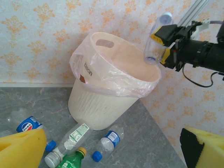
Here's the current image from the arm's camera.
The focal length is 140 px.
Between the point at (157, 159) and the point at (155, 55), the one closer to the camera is the point at (155, 55).
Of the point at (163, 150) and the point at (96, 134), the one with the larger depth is the point at (163, 150).
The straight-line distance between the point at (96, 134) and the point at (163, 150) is 0.34 m.
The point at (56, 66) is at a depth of 0.58 m.
